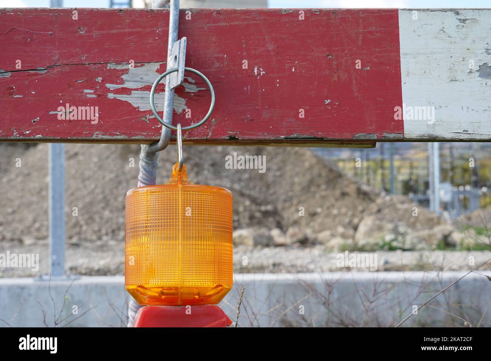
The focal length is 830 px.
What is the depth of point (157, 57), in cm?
138.4
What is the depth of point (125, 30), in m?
1.391
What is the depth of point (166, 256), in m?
1.204
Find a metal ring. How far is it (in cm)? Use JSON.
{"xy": [192, 125], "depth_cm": 129.2}
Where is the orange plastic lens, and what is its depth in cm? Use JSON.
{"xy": [178, 243], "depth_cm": 120.1}
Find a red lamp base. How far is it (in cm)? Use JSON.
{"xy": [181, 316], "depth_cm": 122.0}
